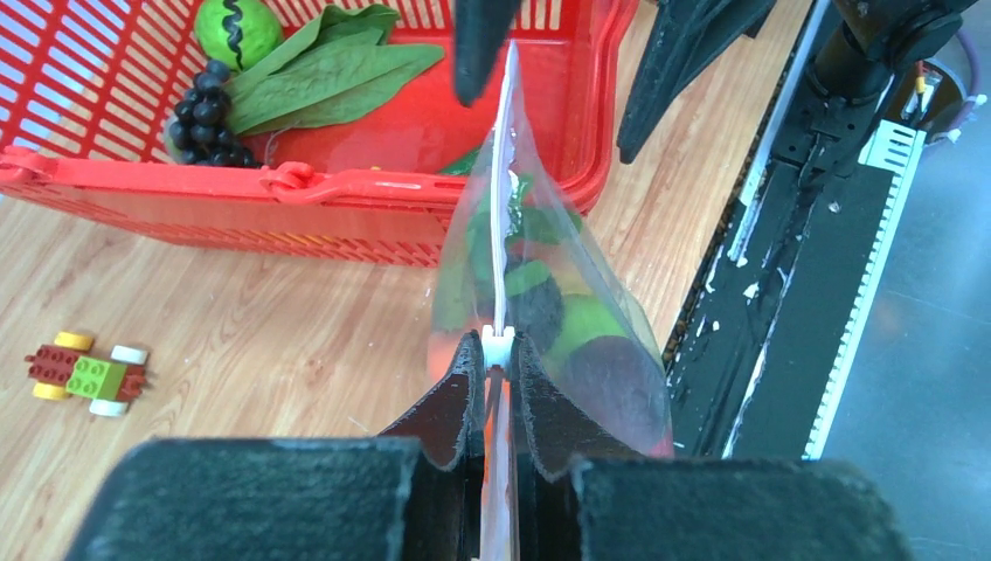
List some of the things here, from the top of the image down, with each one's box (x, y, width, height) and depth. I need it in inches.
1. red plastic basket: [0, 0, 636, 265], 16.1 in
2. green leaf vegetable: [227, 5, 217, 129], 19.2 in
3. black grape bunch: [168, 60, 93, 108], 16.5 in
4. green leaf vegetable: [438, 146, 43, 30], 18.2 in
5. toy brick car: [25, 332, 123, 85], 18.0 in

